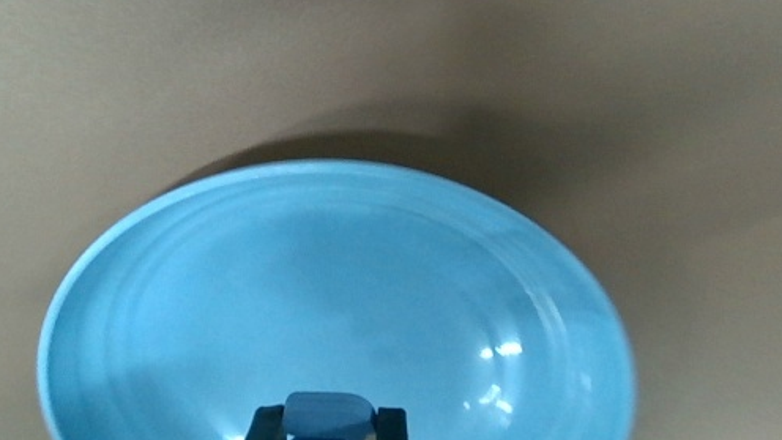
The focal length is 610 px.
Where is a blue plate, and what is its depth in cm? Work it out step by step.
Pixel: (259, 284)
Edges: (43, 335), (625, 337)
Apparent span = sqrt((625 - 43)^2 + (337 - 335)^2) = 582 px
Physical span ≈ 18.2 cm
Depth = focal length * physical span / apparent span = 610 * 18.2 / 582 = 19.1 cm
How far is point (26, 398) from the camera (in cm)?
23.9
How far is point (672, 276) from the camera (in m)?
0.205
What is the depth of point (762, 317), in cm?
21.2
